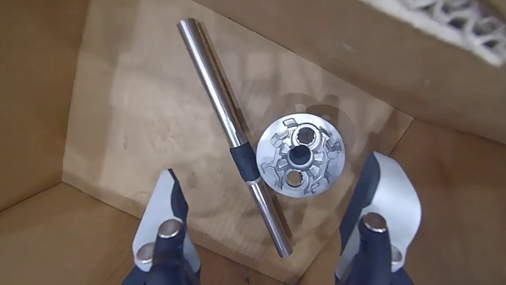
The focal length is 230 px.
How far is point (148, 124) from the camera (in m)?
0.216
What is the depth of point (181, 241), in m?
0.087
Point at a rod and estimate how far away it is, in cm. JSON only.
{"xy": [197, 39], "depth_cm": 17.4}
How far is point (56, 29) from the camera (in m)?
0.167
